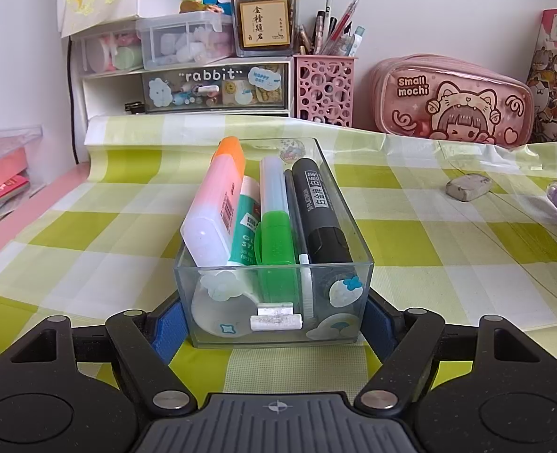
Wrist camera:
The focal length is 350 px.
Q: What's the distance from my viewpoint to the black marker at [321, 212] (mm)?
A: about 160 mm
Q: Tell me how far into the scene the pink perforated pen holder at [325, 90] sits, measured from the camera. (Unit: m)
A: about 0.395 m
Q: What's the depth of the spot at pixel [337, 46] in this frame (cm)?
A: about 36.5 cm
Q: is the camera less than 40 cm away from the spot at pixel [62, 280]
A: yes
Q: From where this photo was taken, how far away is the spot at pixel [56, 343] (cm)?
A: about 8.0 cm
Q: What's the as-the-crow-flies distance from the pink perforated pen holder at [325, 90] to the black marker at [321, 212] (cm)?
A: about 28.4 cm
